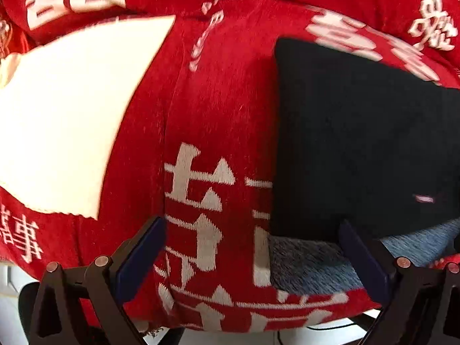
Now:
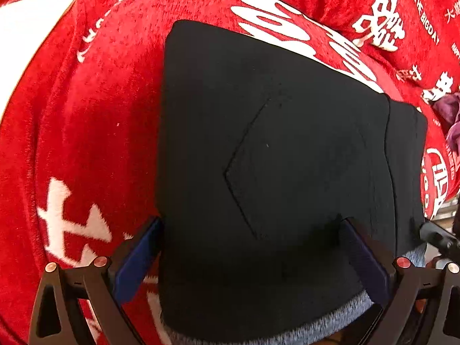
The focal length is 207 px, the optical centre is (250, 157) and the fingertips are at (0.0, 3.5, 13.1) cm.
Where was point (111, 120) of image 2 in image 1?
[234, 104]
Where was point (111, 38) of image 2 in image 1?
[218, 52]
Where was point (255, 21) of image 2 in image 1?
[329, 35]
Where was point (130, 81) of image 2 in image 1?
[245, 80]
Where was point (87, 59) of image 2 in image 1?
[201, 66]
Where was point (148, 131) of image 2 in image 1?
[264, 112]
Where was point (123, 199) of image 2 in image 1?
[246, 156]
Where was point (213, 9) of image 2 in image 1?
[294, 27]
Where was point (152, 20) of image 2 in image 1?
[249, 38]
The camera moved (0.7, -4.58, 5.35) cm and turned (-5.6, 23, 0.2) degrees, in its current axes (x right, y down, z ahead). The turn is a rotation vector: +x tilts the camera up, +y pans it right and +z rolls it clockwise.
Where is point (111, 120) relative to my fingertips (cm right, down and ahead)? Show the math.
Match in image 1: (234, 104)
Lens distortion: too large to triangulate
Depth ≈ 12.7 cm
Right of the camera ≈ -10.4 cm
Down from the camera ≈ -2.8 cm
From the fingertips = (right, down, depth) − fingertips = (-10.4, -2.8, 12.7) − (0.0, 3.5, 13.1) = (-10.4, -6.3, -0.4) cm
Between the fingers? no
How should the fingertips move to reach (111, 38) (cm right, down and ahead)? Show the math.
Match in image 1: (218, 52)
Lens distortion: too large to triangulate
Depth ≈ 15.9 cm
Right of the camera ≈ -15.1 cm
Down from the camera ≈ -12.9 cm
From the fingertips = (right, down, depth) − fingertips = (-15.1, -12.9, 15.9) − (0.0, 3.5, 13.1) = (-15.1, -16.4, 2.8) cm
Between the fingers? no
